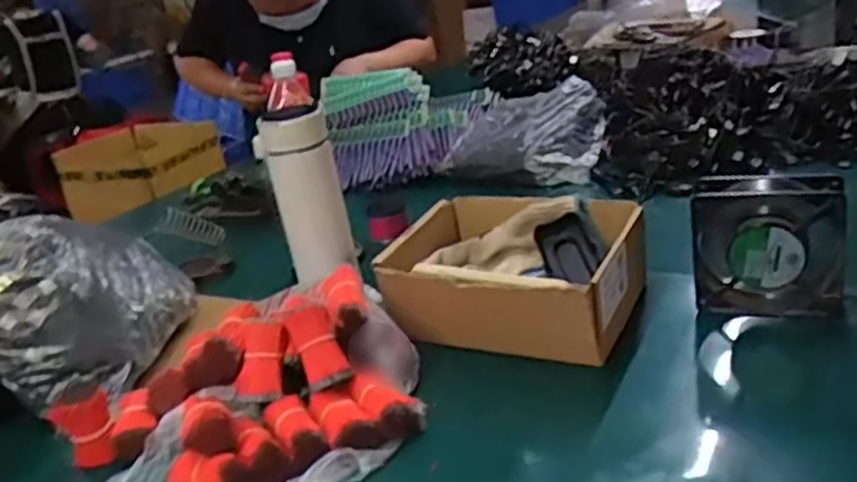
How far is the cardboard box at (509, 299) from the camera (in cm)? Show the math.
Edge pixels: (374, 275), (645, 284)
Real size ~ 26.7 cm
Size in the image = sqrt((645 - 374)**2 + (284 - 275)**2) = 271 px
Focal length ~ 770 px
Depth = focal length * real size / size in the image = 770 * 26.7 / 271 = 75.9 cm
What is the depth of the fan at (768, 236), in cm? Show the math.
Edge pixels: (692, 243), (846, 243)
Real size ~ 13.7 cm
Size in the image = 846 - 692 = 154 px
Depth = focal length * real size / size in the image = 770 * 13.7 / 154 = 68.5 cm
